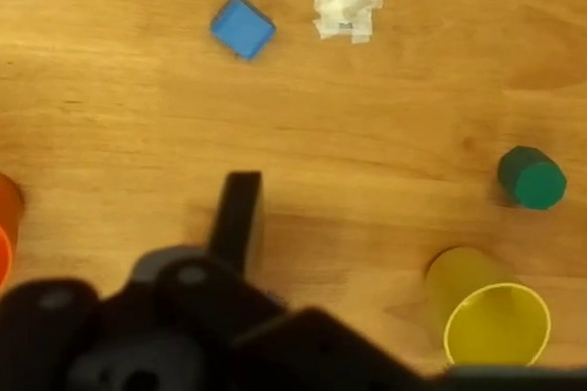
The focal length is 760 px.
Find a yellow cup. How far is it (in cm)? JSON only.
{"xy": [490, 315], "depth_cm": 60.1}
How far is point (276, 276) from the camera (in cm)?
58.5
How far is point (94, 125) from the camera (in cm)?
53.4
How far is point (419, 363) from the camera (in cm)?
62.5
